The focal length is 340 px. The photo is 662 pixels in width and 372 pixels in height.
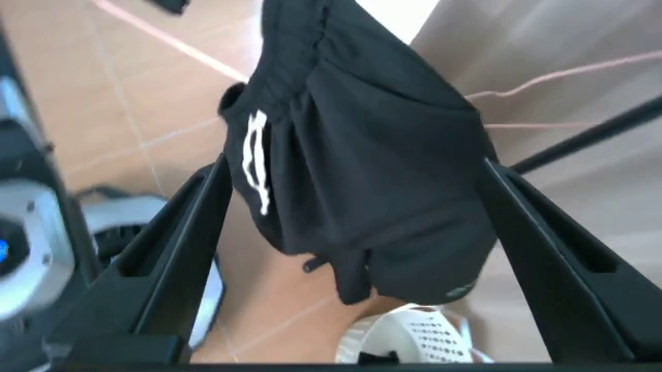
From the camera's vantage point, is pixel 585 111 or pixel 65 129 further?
pixel 65 129

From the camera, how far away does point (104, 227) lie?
37.11 inches

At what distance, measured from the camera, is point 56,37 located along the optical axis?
1.297 meters

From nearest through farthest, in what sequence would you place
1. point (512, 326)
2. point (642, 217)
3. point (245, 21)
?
point (642, 217)
point (512, 326)
point (245, 21)

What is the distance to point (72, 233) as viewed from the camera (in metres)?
0.388

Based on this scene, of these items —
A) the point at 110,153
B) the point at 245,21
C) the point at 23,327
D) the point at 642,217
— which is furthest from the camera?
the point at 245,21

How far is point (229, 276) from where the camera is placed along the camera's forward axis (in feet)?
3.981

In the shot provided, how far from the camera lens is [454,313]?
1.293 m

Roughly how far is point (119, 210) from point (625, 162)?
47.02 inches

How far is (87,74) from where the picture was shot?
50.72 inches

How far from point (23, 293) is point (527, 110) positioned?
0.879 metres

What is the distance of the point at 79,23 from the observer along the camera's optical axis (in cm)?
133.5

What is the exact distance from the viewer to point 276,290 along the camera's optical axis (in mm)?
1240

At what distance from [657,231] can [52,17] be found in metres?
1.963

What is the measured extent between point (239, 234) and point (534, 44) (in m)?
1.063

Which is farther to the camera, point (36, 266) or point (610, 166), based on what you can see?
point (610, 166)

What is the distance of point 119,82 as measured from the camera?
1.313 m

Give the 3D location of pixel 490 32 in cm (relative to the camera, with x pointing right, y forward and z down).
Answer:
(35.0, 71.4, -33.1)

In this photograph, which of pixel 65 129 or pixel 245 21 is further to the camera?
pixel 245 21

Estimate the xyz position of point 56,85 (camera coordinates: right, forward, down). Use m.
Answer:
(-1.017, 1.248, -0.380)

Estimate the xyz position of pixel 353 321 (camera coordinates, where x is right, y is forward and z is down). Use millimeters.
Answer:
(97, 1275, 516)

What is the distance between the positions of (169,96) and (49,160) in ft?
3.442

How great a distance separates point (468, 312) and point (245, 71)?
1326mm
